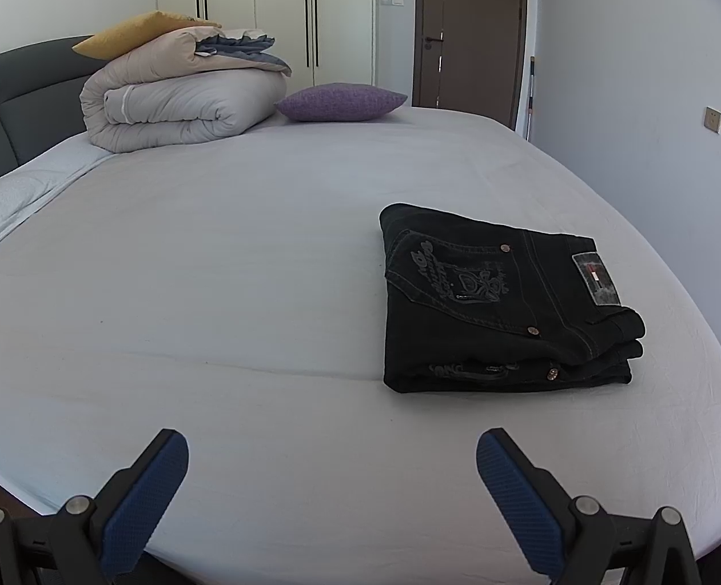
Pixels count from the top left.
**What's the camera depth reading for point (375, 52)? A rough figure will do. Reply in plain English.**
Point (375, 52) appears at a camera distance of 219 cm.

**Need the camera-distance difference: point (427, 149) minus point (123, 203). A rough figure will do. Reply in plain English.**
The front-to-back separation from point (123, 203) back to point (427, 149) is 24 cm.

**Compute the depth of point (501, 112) in camera coordinates. A rough figure will do. Reply in plain English.**
Seen from the camera, point (501, 112) lies at a depth of 259 cm.

**Point (629, 385) to point (501, 112), how far? A rough figure will do. Reply in plain English.**
In the real scene, point (629, 385) and point (501, 112) are separated by 300 cm, point to point.

